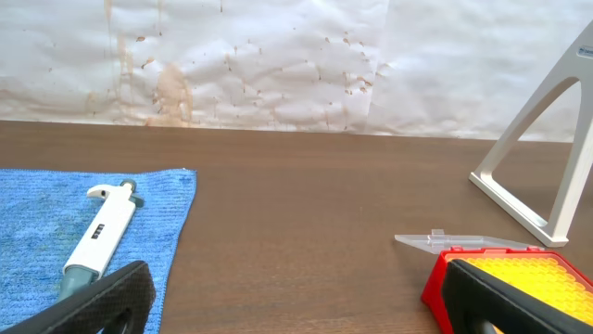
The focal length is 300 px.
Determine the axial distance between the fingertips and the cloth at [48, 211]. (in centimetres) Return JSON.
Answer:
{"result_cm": 19.6}
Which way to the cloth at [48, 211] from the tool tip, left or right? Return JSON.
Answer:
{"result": "left"}
